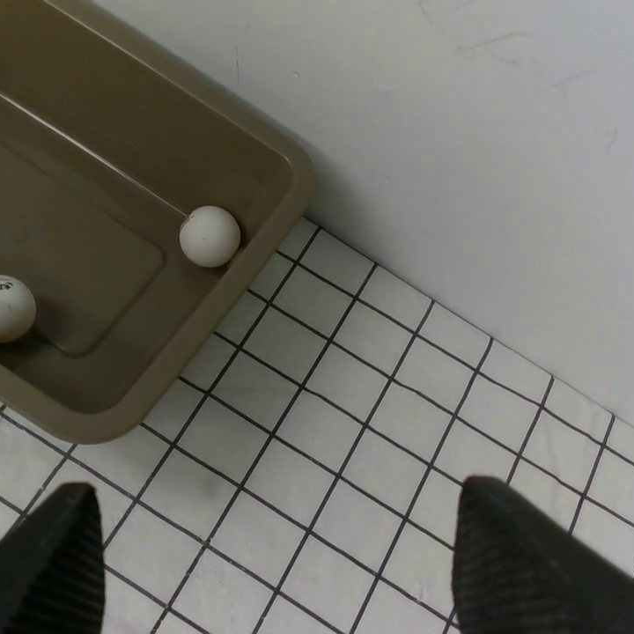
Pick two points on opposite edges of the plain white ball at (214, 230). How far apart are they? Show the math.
True size ≈ 3.9 cm
Endpoints: (191, 260), (228, 213)
Size in the image = √((228 - 191)² + (260 - 213)²) = 60 px
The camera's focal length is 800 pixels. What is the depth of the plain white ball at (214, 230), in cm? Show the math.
Distance from the camera = focal length × true size / size in the image = 800 × 3.9 / 60 = 52.0 cm
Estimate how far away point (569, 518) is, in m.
0.51
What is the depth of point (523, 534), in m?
0.10
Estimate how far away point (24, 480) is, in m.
0.46
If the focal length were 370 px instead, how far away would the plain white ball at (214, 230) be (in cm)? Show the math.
Distance from the camera = focal length × true size / size in the image = 370 × 3.9 / 60 = 24.1 cm
